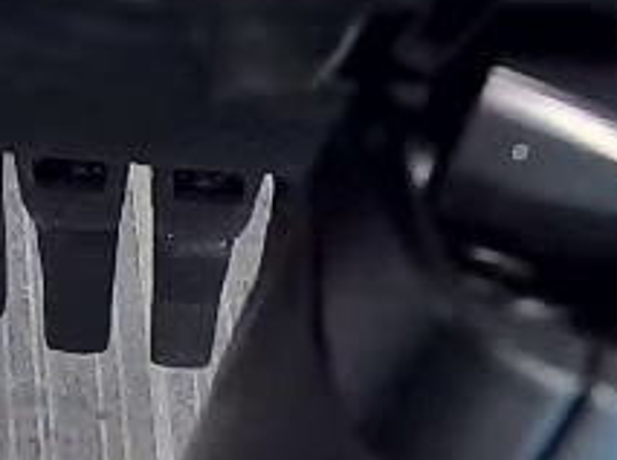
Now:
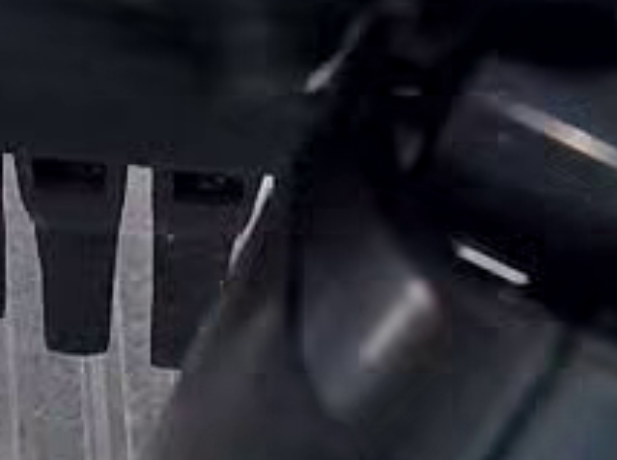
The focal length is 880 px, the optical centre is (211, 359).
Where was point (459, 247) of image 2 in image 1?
on the gripper
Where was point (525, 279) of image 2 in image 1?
on the gripper
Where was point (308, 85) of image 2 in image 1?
on the gripper
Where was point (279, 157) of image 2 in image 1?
on the gripper
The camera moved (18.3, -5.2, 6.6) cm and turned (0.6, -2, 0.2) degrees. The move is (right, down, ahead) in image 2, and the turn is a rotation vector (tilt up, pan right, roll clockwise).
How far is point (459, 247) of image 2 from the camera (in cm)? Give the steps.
In image 1: it moves with the camera, so can't triangulate
Depth by eye ≈ 5.5 cm
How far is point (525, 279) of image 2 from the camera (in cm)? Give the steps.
In image 1: it moves with the camera, so can't triangulate
Depth by eye ≈ 5.8 cm
